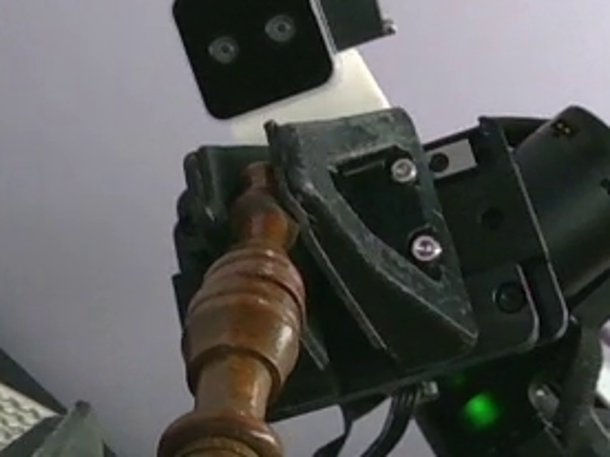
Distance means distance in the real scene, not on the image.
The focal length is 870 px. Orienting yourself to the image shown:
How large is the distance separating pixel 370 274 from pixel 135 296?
0.689 meters

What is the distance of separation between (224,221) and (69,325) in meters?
0.736

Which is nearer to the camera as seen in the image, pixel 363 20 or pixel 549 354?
pixel 363 20

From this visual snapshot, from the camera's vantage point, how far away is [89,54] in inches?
33.15

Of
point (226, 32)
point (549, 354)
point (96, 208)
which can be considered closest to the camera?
point (226, 32)

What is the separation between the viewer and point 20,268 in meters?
0.869

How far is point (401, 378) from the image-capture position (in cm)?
20.8

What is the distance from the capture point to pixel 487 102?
76.1 cm

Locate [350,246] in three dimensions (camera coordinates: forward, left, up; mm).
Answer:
(173, -9, -3)

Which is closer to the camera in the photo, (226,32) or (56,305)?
(226,32)

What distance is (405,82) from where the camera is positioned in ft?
2.545

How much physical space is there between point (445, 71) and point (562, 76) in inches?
4.02

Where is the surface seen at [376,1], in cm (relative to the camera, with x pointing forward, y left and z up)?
(25.5, -2.2, 6.8)

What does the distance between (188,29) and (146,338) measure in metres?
0.625

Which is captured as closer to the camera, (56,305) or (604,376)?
(604,376)

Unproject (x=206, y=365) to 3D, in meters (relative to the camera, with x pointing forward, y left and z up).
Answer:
(0.120, 0.013, -0.018)

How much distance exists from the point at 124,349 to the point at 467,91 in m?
0.405

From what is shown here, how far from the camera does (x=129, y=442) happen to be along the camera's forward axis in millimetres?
86

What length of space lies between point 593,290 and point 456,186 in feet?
0.330

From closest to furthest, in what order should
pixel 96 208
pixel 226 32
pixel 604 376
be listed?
pixel 226 32
pixel 604 376
pixel 96 208

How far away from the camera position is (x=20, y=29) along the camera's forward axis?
85.8 centimetres

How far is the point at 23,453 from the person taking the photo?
0.268ft

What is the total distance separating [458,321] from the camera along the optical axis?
0.654 feet
